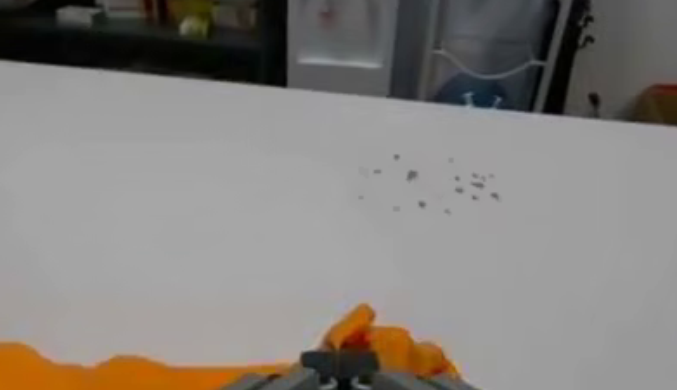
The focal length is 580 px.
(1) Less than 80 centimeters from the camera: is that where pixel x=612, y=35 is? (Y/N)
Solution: N
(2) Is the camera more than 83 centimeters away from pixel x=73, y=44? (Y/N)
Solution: Y
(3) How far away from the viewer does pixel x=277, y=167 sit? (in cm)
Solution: 48.8
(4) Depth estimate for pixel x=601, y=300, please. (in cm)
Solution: 37.2
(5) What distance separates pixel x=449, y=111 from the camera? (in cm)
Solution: 59.8
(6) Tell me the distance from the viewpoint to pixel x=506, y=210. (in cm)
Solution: 45.1
